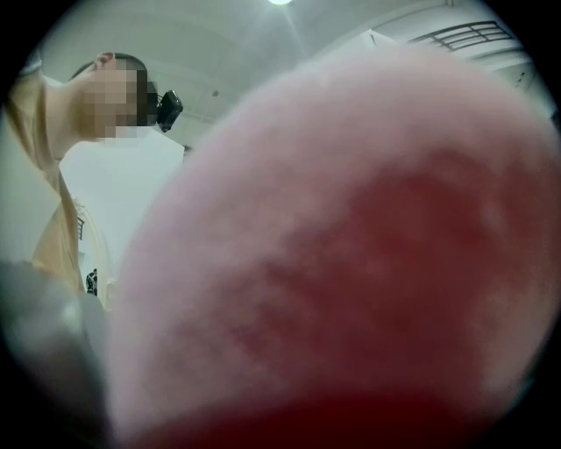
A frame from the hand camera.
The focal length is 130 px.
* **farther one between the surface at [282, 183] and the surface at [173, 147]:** the surface at [173, 147]
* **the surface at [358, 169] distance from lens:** 74 millimetres
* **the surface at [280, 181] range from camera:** 81 millimetres
